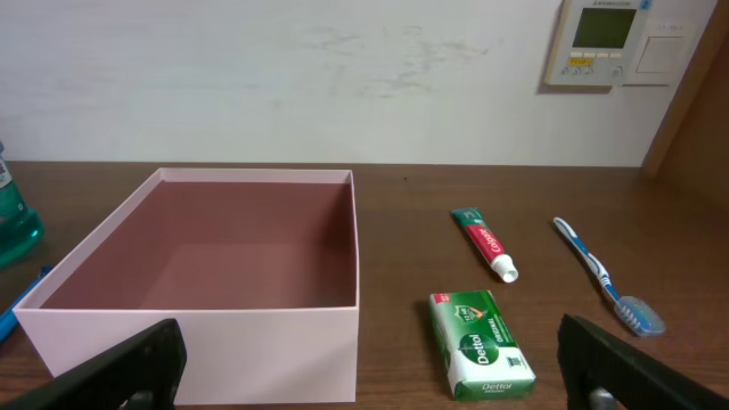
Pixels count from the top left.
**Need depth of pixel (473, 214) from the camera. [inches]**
Roughly 18.3 in from the viewpoint.

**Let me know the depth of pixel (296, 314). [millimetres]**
212 mm, roughly.

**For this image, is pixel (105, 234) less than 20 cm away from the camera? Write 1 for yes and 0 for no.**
0

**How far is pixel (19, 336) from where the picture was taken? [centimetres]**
Depth: 29.6 cm.

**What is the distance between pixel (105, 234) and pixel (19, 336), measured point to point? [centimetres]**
Just about 11.6 cm.

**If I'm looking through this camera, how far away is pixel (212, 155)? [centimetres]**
61.3 cm, roughly.

